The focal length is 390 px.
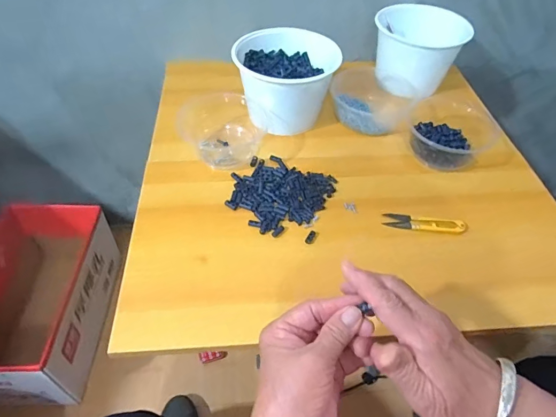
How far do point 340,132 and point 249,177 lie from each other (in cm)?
17.7

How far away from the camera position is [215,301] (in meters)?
0.45

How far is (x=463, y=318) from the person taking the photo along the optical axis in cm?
44.0

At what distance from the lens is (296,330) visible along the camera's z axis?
28.9 cm

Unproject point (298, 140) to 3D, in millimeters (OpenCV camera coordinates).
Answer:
(32, -108, 623)

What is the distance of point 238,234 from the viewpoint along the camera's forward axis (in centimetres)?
50.2

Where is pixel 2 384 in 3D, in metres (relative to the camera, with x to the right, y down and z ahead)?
(-0.500, 0.319, 0.714)

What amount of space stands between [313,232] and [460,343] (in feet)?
0.82

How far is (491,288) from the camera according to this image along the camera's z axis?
0.47 m

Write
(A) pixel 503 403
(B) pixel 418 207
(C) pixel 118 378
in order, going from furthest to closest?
(C) pixel 118 378 > (B) pixel 418 207 > (A) pixel 503 403

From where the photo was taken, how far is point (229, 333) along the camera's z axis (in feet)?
1.40

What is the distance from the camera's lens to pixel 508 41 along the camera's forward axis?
754mm

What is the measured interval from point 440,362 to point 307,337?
9.1 cm

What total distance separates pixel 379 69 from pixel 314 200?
0.32 meters

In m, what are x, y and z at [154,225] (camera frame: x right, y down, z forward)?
(-0.158, 0.021, 0.502)

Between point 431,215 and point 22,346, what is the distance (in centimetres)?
89.6

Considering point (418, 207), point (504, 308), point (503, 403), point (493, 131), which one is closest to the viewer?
point (503, 403)

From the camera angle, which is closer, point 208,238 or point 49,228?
point 208,238

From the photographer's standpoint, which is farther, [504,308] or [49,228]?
[49,228]

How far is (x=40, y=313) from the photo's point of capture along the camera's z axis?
905 mm

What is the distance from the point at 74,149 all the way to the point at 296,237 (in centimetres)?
66.0

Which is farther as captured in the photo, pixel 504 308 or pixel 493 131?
pixel 493 131

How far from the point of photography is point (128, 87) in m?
0.79
